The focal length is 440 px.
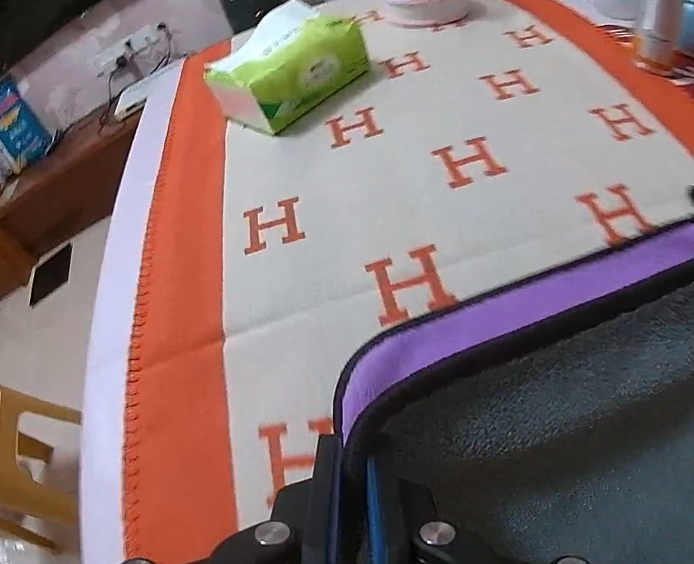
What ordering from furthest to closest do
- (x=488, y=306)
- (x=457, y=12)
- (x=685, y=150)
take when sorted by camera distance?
(x=457, y=12) → (x=685, y=150) → (x=488, y=306)

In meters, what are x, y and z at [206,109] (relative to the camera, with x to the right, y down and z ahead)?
(-0.160, -0.203, 0.463)

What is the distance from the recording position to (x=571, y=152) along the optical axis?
0.29 metres

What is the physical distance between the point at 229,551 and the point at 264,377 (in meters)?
0.18

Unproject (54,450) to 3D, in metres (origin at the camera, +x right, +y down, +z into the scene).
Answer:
(-0.991, 0.535, 1.153)

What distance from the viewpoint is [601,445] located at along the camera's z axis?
0.14 meters

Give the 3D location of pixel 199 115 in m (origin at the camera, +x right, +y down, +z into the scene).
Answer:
(-0.166, -0.194, 0.458)

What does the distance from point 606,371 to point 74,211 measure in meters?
2.09

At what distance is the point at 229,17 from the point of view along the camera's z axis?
1429 millimetres

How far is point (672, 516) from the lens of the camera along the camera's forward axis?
0.407 ft

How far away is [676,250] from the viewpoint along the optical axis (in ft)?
0.69

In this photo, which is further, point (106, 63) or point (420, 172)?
point (106, 63)

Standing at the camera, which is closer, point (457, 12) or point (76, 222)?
point (457, 12)

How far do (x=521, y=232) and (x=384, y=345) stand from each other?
114 millimetres

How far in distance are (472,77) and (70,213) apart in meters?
1.92

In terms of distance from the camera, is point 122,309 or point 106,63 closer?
point 122,309

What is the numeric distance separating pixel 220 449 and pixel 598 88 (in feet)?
1.38

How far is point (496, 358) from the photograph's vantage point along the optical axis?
12.3cm

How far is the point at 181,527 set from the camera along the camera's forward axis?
0.657 ft

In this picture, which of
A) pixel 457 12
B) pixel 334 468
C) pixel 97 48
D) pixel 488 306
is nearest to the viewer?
pixel 334 468

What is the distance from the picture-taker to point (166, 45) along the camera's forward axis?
1615 millimetres

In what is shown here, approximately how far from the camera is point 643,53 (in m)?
0.32

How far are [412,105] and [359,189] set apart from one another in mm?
111
